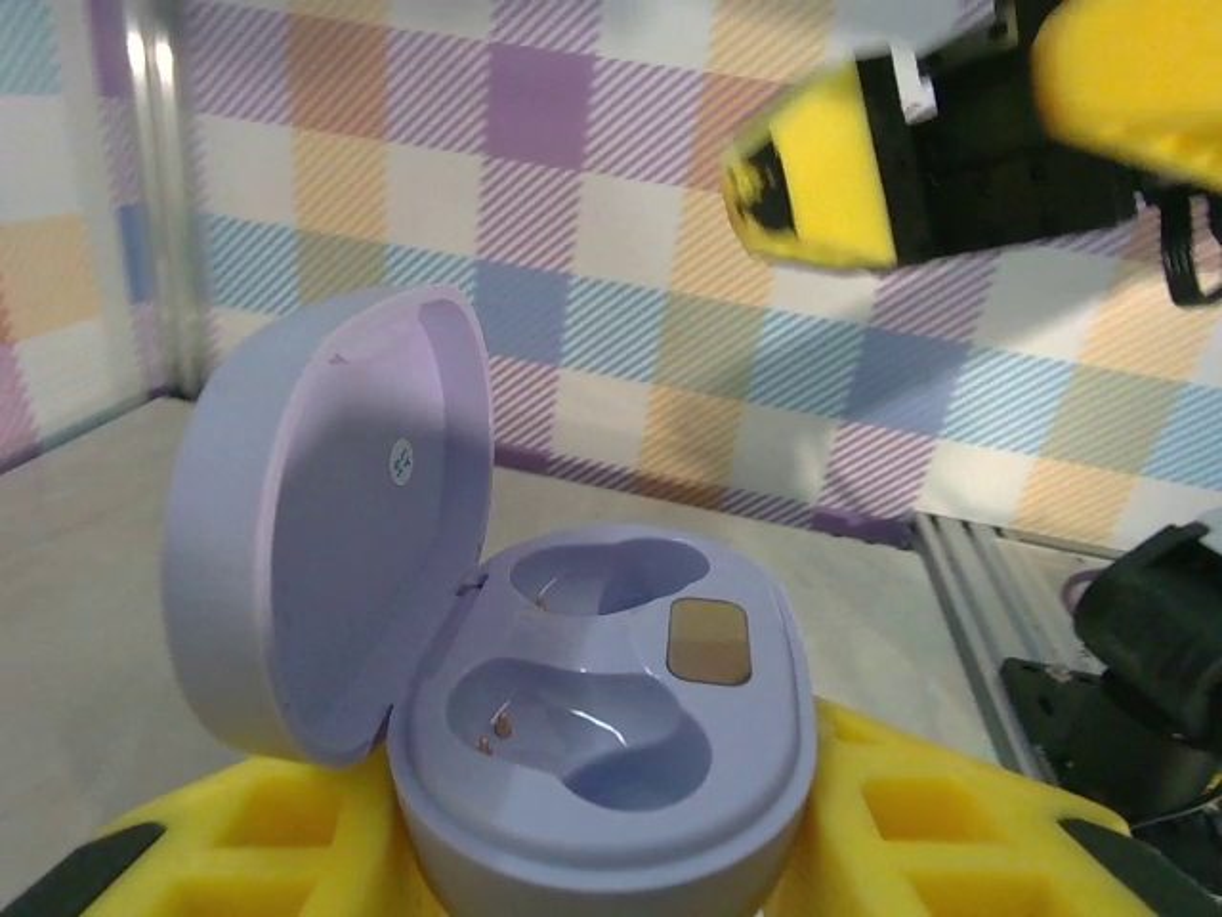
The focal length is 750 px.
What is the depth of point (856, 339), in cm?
65.2
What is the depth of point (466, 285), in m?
0.693
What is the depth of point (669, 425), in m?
0.714
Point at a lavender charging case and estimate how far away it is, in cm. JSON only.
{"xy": [587, 705], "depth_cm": 7.3}
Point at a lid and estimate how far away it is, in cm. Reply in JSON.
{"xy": [333, 486], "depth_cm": 7.0}
